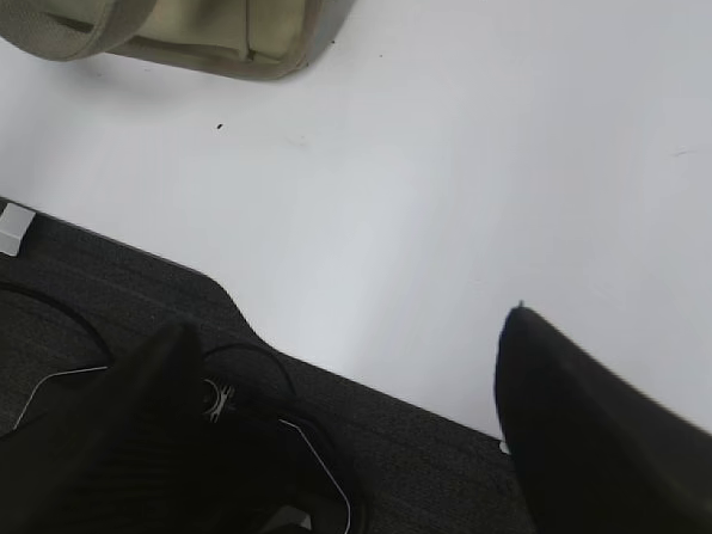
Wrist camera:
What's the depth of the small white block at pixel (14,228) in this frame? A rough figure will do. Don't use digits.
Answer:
one hundred ten centimetres
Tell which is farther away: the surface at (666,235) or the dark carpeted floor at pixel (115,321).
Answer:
the dark carpeted floor at pixel (115,321)
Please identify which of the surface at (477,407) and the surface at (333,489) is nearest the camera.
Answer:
the surface at (477,407)
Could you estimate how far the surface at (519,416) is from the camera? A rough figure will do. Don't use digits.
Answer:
eleven centimetres
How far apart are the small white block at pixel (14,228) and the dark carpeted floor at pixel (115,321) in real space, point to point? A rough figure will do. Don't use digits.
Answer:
twenty-six centimetres
